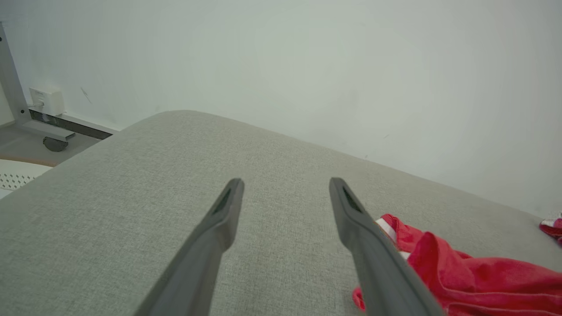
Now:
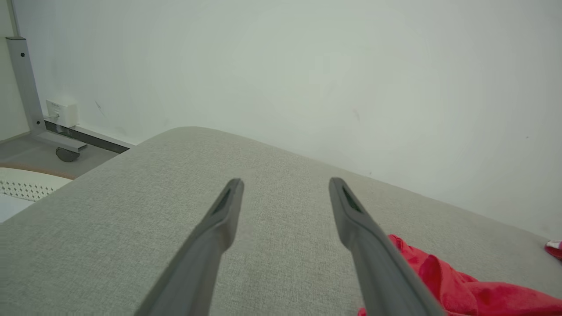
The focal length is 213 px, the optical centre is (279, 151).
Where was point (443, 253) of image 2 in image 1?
[439, 232]
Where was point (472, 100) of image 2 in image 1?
[469, 79]
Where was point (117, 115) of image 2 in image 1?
[104, 101]
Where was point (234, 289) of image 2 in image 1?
[224, 272]
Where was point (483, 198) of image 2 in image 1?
[478, 178]
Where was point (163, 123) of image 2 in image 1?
[153, 109]
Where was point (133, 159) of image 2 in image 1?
[118, 144]
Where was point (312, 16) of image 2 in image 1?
out of view
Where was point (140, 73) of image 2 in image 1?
[125, 56]
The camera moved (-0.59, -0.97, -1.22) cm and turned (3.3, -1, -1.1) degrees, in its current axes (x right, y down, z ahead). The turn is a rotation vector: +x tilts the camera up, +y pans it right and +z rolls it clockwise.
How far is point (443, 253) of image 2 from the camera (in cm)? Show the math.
In image 1: (439, 232)
Lens distortion: small
Without the rotation = (439, 232) rotated by (-3.3, 1, 1.1) degrees = (447, 251)
Parallax in x = 447 − 443 = 4 px, too small to triangulate
Estimated depth ≈ 26.0 cm
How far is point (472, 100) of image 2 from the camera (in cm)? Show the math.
In image 1: (469, 79)
Lens distortion: too large to triangulate
Estimated depth ≈ 50.8 cm
